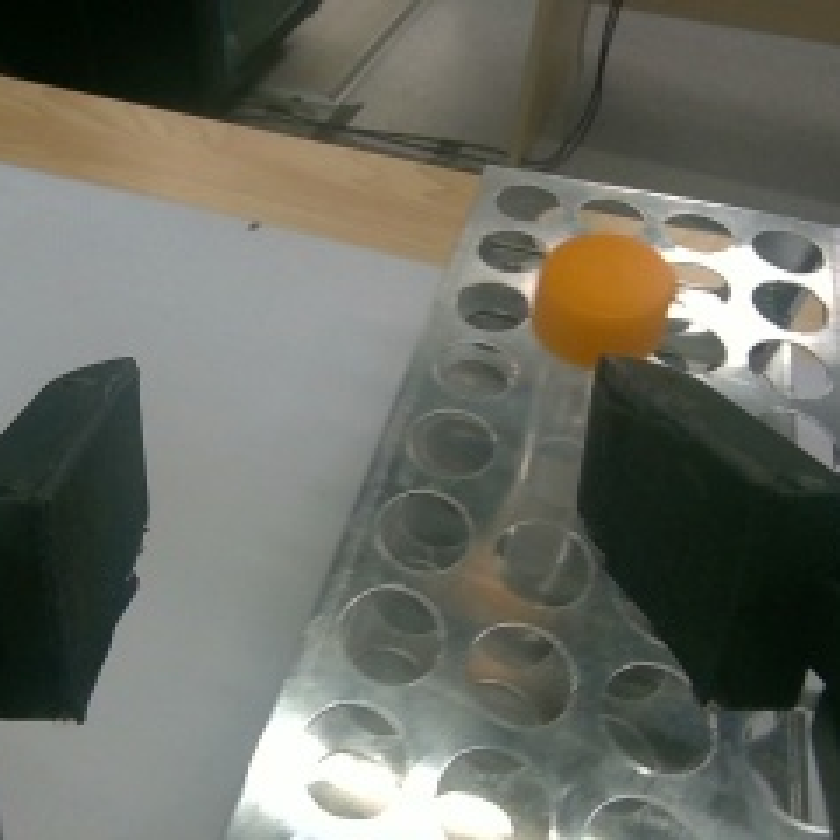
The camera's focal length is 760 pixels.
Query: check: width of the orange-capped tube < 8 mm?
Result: No
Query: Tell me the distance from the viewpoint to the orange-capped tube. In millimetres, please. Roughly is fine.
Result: 116
